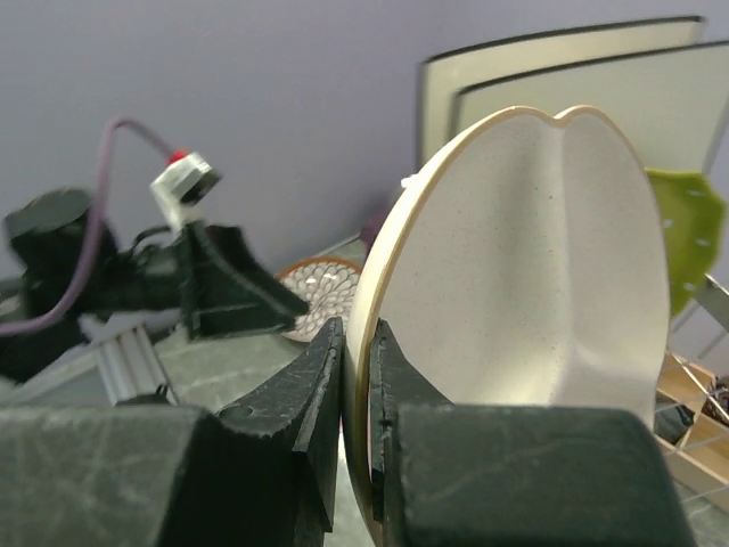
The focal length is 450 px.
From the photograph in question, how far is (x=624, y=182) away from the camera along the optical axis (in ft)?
0.708

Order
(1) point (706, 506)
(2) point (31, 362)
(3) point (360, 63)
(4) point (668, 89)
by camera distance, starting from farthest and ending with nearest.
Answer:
(3) point (360, 63) → (1) point (706, 506) → (2) point (31, 362) → (4) point (668, 89)

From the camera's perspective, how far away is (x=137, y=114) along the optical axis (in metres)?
0.632

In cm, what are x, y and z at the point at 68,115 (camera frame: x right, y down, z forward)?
(-40.2, -20.5, 58.4)

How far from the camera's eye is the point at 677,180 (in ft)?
0.959

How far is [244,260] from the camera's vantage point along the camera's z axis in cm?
47.4

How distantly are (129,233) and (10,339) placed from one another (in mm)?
387

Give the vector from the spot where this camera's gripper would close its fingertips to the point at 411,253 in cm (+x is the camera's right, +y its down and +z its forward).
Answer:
(1.9, -2.5, 1.0)

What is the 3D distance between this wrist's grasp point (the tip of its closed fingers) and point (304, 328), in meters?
0.687

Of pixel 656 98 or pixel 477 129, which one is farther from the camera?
pixel 656 98

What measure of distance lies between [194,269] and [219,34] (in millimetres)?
441

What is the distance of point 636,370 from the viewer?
238 millimetres

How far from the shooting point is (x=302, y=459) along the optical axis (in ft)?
0.168

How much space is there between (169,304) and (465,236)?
1.057ft

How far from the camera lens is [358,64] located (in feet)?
2.627

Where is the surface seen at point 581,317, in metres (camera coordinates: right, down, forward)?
(0.105, 0.023, 0.226)

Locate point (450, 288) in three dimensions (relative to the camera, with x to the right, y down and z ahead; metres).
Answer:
(0.030, 0.007, 0.176)

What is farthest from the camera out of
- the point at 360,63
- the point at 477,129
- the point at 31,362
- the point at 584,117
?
the point at 360,63

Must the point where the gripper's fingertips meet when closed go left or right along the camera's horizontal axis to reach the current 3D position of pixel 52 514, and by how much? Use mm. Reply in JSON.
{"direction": "left", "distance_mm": 16}

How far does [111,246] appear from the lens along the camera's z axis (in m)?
0.381

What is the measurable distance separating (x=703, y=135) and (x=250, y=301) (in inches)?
14.75

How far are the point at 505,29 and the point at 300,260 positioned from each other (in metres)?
0.591

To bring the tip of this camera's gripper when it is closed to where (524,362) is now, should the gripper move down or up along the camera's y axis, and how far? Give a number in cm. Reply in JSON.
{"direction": "down", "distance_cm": 2.5}

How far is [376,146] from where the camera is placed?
937 millimetres

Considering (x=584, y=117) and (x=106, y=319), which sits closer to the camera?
(x=584, y=117)

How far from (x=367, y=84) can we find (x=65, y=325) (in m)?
0.653

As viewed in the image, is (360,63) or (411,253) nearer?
(411,253)
